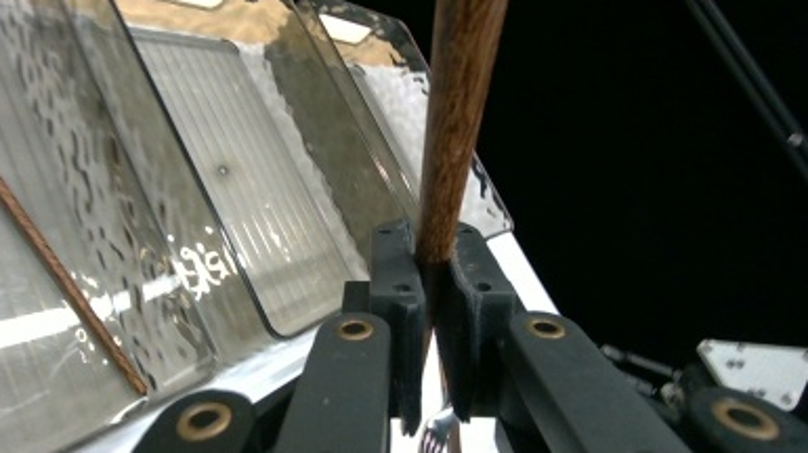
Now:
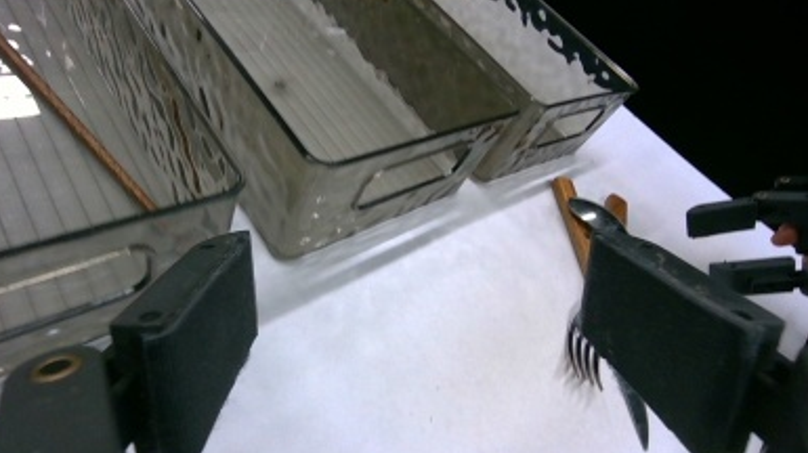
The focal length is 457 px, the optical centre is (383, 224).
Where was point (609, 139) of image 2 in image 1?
hidden
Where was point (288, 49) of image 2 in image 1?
[234, 123]
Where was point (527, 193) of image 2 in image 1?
hidden
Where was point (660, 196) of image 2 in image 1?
hidden
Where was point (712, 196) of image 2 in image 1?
[541, 301]
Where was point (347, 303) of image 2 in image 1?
hidden
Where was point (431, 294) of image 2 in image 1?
hidden
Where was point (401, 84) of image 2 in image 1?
[332, 183]
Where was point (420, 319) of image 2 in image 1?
hidden
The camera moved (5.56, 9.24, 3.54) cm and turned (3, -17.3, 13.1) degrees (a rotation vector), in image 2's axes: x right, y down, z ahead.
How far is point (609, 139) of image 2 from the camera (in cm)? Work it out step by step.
Match in image 1: hidden, so can't triangulate
Estimated depth ≈ 47.0 cm
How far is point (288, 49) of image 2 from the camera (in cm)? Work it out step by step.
Match in image 1: (234, 123)
Lens distortion: small
With the camera's turn undone = (234, 123) rotated by (-3, 17.3, -13.1) degrees = (362, 171)
Disparity in y = 171 - 49 = 122 px
Pixels from centre = 171 - 224 = -53 px
Depth = (focal length * move down - pixels from centre * move ahead) / disparity = (457 * 9.24 - (-53) * 3.54) / 122 = (4222.68 - (-187.62)) / 122 = 4410.3 / 122 = 36.1 cm
